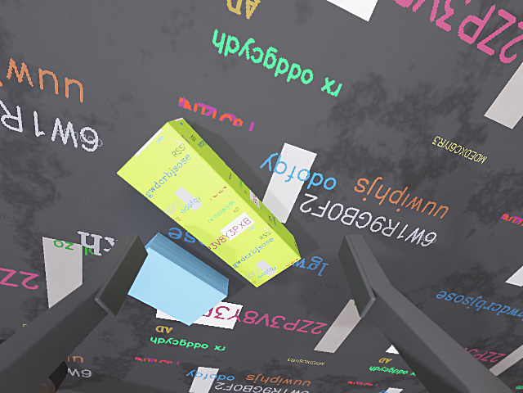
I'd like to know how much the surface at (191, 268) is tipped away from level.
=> 89 degrees.
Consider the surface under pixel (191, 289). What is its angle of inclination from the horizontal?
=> 0 degrees.
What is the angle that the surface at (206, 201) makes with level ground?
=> 0 degrees.
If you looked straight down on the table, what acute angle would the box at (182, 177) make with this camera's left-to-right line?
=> 51 degrees.
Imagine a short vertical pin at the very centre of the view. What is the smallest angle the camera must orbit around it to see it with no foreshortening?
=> 64 degrees.
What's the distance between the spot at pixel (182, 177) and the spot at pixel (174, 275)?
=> 8.5cm.
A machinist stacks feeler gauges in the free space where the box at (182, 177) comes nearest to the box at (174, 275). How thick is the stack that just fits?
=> 3.0cm.
